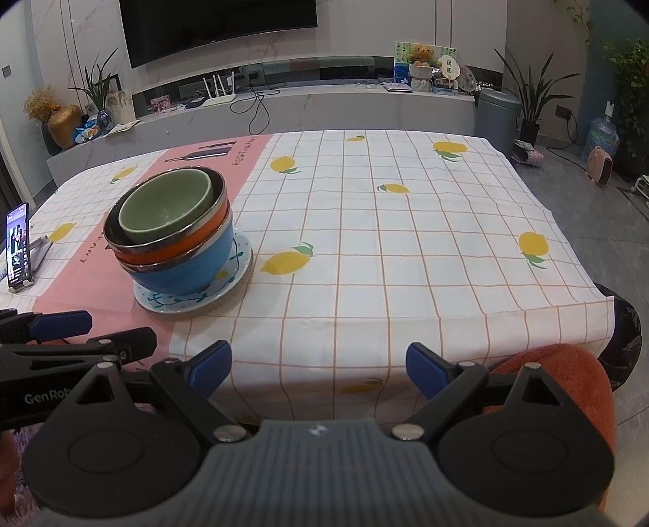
Relative to the spot at pixel (333, 271), the spot at pixel (139, 47) is further back by 0.94 m.
From the lens, the spot at pixel (416, 71) is about 1.39 m away.
The camera depth at the spot at pixel (171, 130) is 1.54 m.
Looking through the camera, the spot at pixel (246, 241) is about 0.32 m away.
The distance from the camera to the spot at pixel (463, 36) is 1.26 m.
The distance separating the spot at pixel (416, 71) and the spot at pixel (117, 396) is roughly 1.88 m.
The photo places the spot at pixel (117, 396) at a depth of 0.06 m.
